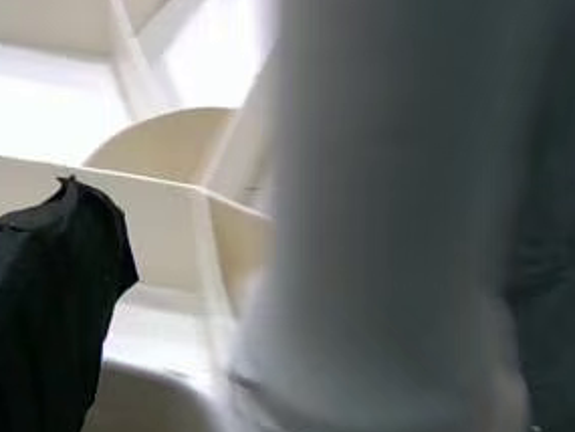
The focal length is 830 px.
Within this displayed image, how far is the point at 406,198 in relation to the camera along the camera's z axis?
4.02 inches

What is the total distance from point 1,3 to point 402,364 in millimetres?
205

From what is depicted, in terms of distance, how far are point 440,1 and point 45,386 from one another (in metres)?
0.06

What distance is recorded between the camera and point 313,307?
11.8cm

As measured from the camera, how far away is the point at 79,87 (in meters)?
0.26

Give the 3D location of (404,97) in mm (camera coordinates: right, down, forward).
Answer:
(14, -14, 94)

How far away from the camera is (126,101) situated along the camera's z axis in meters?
0.25

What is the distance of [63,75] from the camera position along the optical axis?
0.26m

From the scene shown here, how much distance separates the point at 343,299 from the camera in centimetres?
11.5

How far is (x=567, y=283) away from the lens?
0.656ft

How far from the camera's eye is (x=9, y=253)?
7.9cm

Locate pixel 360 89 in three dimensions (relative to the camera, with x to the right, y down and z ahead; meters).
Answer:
(0.009, -0.015, 0.094)

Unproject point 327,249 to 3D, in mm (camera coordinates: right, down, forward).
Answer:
(6, 4, 111)

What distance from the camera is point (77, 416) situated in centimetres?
9.1
